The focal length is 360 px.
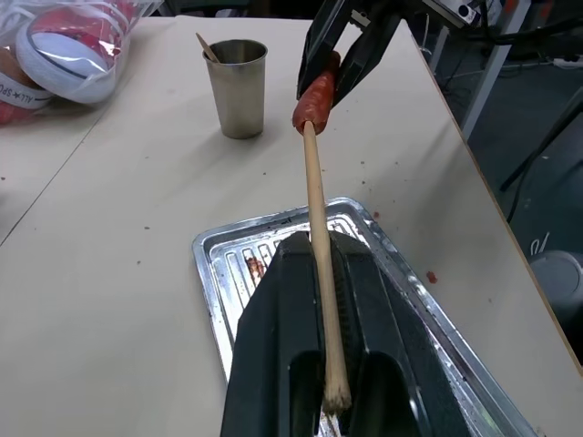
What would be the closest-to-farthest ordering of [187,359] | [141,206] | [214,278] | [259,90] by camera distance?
[187,359]
[214,278]
[141,206]
[259,90]

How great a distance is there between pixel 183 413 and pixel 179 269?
0.10 m

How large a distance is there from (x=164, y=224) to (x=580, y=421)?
297 mm

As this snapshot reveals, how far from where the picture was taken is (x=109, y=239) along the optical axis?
11.03 inches

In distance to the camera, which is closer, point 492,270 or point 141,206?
point 492,270

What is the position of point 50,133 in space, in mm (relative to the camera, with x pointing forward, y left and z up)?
(387, 260, 94)

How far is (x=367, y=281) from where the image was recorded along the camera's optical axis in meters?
0.07

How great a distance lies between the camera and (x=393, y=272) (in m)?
0.26

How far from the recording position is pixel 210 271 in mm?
254

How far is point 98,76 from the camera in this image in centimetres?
38.1

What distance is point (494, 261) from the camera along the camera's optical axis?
27.1cm

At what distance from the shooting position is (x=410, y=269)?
0.25 metres

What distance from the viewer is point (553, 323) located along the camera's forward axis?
0.775 ft

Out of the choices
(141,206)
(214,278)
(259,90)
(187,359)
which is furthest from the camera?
(259,90)

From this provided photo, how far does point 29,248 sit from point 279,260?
282 mm

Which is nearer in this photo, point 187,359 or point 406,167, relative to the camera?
point 187,359

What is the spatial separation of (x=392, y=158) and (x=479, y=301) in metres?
0.17

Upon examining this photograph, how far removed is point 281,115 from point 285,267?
14.44 inches

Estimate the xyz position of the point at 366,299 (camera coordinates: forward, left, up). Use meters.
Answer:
(0.066, -0.014, -0.015)

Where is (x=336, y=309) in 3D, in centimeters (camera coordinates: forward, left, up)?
(7.0, -0.9, -1.8)

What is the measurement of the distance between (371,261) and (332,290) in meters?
0.01

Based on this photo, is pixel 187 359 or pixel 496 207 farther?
pixel 496 207

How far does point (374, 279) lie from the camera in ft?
0.23
